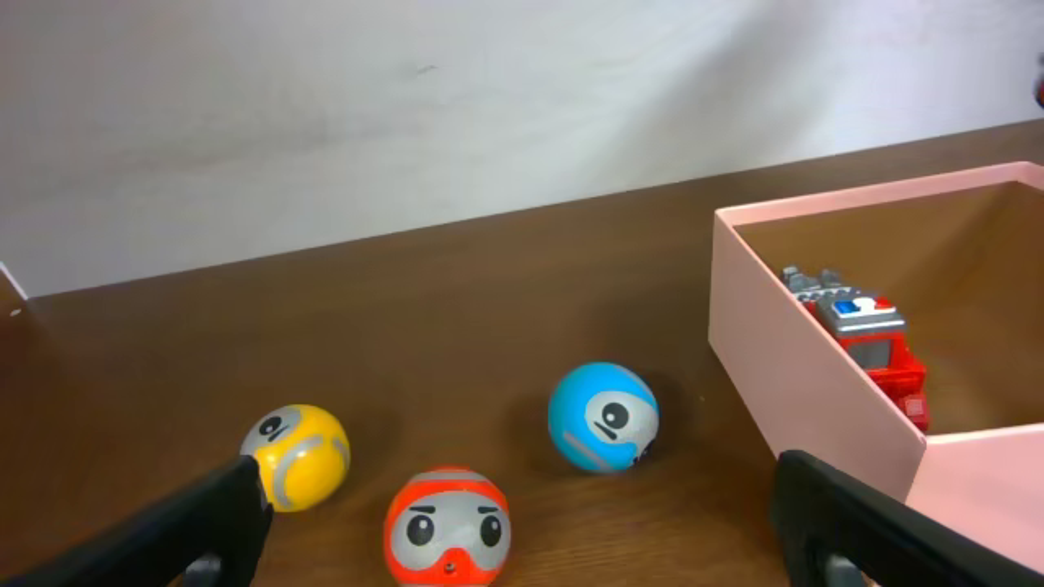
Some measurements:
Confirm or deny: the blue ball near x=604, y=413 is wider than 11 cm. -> No
